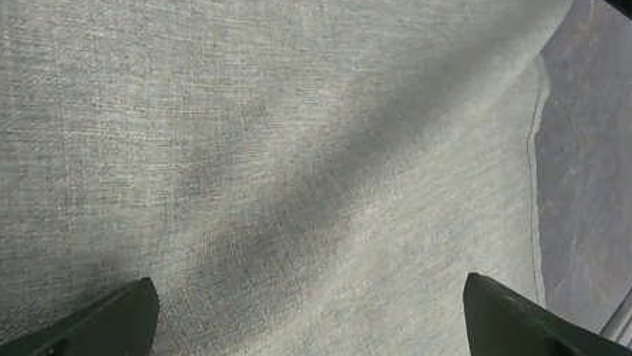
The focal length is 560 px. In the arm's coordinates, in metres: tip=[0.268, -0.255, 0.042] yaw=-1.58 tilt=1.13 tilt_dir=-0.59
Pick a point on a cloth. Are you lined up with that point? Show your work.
Cloth: at (255, 93)
Where the gripper would land if lowered vertically: (220, 282)
Error right in the picture ≈ 0.014 m
Error up in the picture ≈ 0.060 m
Picture right, in the arm's axes = (cos(yaw), sin(yaw)) = (cos(-1.58), sin(-1.58)) = (-0.009, -1.000)
Picture up, in the arm's axes = (-sin(yaw), cos(yaw)) = (1.000, -0.009)
Move = error right * picture right + error up * picture up = 0.014 * (-0.009, -1.000) + 0.060 * (1.000, -0.009) = (0.060, -0.015) m
New position = tip + move = (0.268, -0.255) + (0.060, -0.015) = (0.328, -0.270) m
Length of the move = sqrt(0.060^2 + (-0.015)^2) = 0.062 m
Lined up (within 0.02 m)? 0.062 >= 0.02, so no
